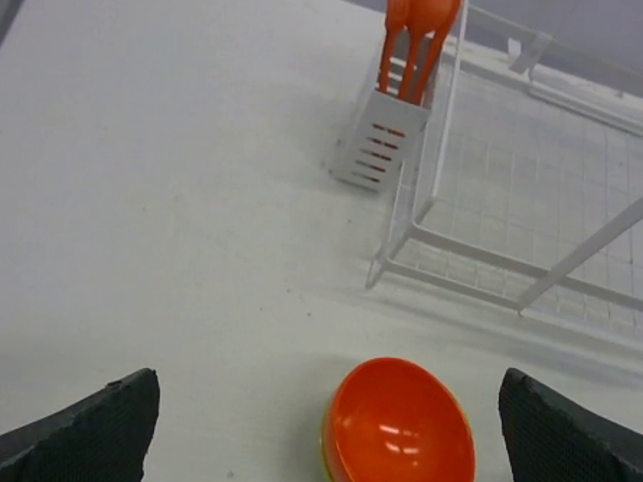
Q1. How far past the fingertips, in the pointing direction, is the orange bowl seen at (397, 437)? In cm, please.
A1. 12.0

Q2. Does the orange bowl seen at (397, 437) lie left or right of the jaws?
A2. right

